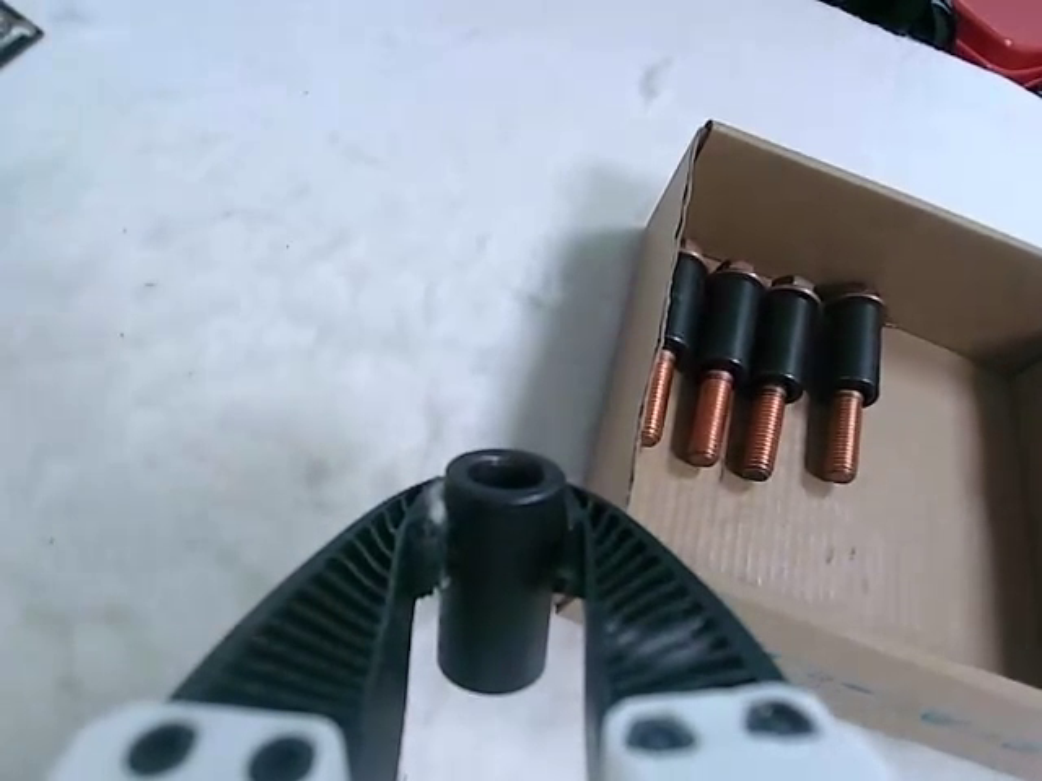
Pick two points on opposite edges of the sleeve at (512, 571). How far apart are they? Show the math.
True size ≈ 2.0 cm
Edges: (443, 570), (557, 573)
Size in the image = √((557 - 443)² + (573 - 570)²) = 114 px
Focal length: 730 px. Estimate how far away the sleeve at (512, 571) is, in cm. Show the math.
Depth = focal length × true size / size in the image = 730 × 2.0 / 114 = 12.8 cm
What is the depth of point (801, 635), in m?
0.167
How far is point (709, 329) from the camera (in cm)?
24.3
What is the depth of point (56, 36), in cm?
24.6
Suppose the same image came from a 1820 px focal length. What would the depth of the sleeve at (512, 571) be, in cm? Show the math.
Depth = focal length × true size / size in the image = 1820 × 2.0 / 114 = 31.9 cm
